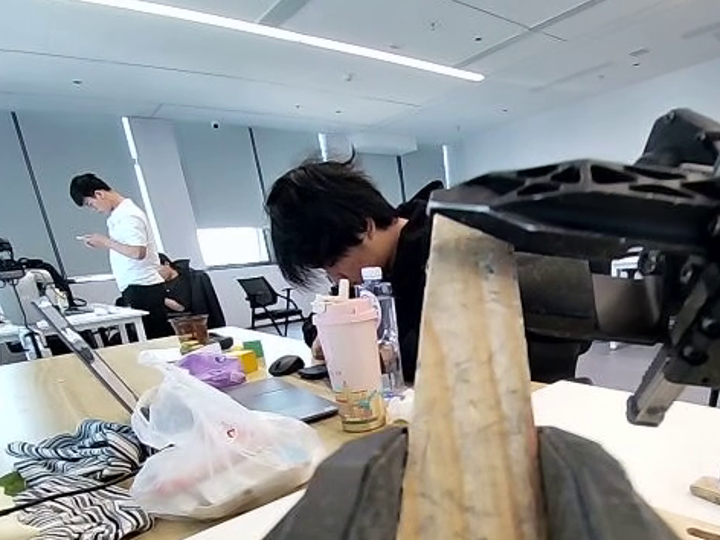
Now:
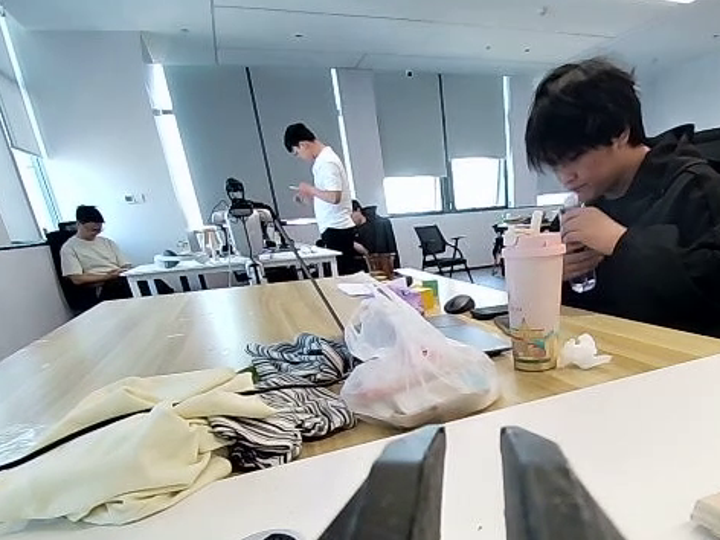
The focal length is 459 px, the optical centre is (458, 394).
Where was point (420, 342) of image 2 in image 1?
[224, 422]
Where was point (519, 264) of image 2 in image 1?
[331, 331]
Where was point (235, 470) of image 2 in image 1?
out of view
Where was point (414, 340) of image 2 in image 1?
[216, 421]
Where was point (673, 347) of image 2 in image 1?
hidden
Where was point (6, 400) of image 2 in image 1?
out of view
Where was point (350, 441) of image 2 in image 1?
out of view
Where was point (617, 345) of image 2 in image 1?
hidden
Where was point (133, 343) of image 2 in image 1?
out of view
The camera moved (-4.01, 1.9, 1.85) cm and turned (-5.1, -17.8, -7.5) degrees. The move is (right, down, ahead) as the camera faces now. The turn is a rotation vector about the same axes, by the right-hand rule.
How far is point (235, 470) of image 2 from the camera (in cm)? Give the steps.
Same point in image 1: out of view, so can't triangulate
Depth by eye ≈ 42.4 cm
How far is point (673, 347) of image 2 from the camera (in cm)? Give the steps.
Same point in image 1: hidden, so can't triangulate
Depth by eye ≈ 66.5 cm
